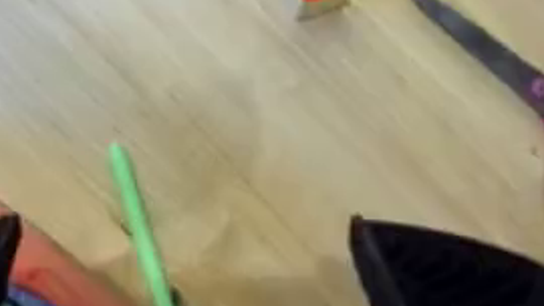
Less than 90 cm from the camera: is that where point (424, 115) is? Yep
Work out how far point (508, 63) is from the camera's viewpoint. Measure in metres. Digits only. 0.433
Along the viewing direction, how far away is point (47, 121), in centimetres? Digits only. 39.3
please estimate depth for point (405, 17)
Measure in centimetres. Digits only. 43.7
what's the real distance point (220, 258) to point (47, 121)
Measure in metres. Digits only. 0.120
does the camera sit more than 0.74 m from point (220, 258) Nope
